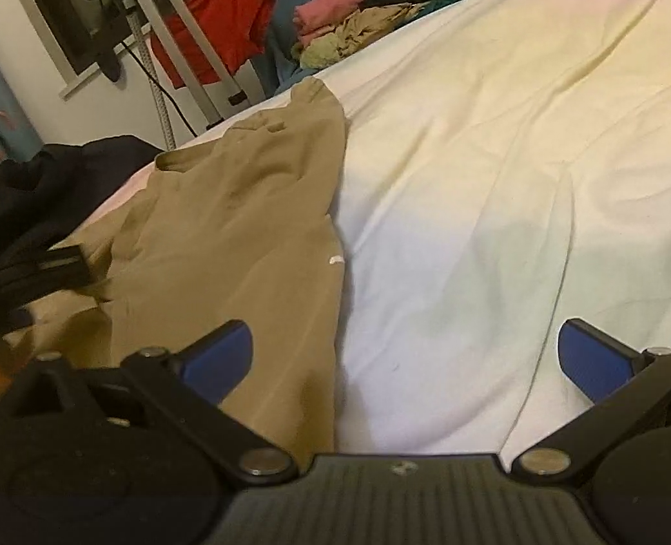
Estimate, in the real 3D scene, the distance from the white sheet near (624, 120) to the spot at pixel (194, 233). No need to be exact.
That's roughly 29 cm.

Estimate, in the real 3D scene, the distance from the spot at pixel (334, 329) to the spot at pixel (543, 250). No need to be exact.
That's roughly 10 cm.

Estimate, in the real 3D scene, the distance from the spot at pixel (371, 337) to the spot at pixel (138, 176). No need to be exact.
That's roughly 48 cm.

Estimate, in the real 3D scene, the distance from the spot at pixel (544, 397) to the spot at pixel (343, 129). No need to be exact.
That's roughly 24 cm.

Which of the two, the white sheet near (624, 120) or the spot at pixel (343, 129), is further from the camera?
The spot at pixel (343, 129) is further.

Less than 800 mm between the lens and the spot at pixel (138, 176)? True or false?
True

